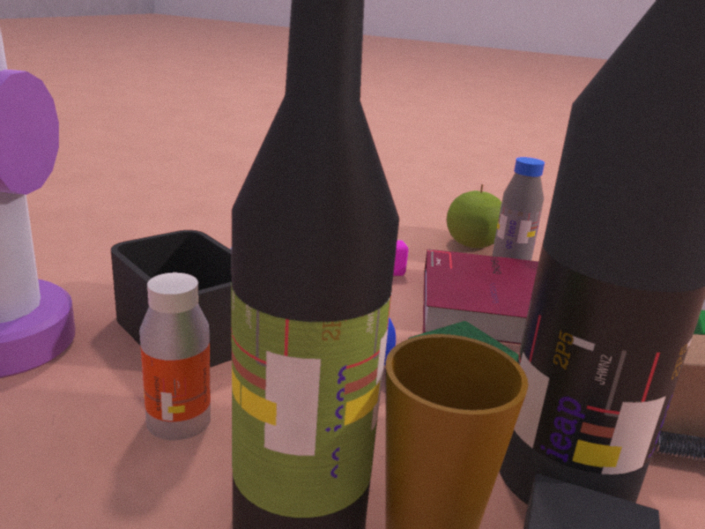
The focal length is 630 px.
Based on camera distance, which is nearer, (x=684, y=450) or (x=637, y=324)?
(x=637, y=324)

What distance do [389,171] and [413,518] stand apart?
0.79 meters

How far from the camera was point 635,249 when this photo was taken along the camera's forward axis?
0.30 m

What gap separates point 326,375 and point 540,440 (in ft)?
0.52

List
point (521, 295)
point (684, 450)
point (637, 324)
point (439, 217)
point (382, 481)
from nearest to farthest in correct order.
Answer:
1. point (637, 324)
2. point (382, 481)
3. point (684, 450)
4. point (521, 295)
5. point (439, 217)

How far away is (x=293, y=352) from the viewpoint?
0.900 ft

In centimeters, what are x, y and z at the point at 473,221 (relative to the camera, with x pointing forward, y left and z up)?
(72.9, -13.9, 4.9)

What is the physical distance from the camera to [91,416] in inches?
16.98

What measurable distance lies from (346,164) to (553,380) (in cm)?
18.2

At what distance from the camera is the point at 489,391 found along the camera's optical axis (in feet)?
1.12

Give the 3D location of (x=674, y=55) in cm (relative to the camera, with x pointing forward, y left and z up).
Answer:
(28.5, -14.5, 9.4)

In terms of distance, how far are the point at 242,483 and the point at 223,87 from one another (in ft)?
5.01

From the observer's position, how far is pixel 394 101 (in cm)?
169.8

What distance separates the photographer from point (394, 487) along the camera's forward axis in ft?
1.07

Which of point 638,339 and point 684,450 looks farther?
point 684,450

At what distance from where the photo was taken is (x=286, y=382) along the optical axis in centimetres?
28.1

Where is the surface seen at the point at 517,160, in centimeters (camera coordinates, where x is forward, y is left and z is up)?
(66.8, -17.4, 11.0)

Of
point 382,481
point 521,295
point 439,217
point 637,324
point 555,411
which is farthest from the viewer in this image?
point 439,217

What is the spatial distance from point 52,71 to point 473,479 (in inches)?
70.28

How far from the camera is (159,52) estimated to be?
2299mm

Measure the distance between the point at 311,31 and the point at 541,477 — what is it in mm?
273

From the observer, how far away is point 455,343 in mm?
345
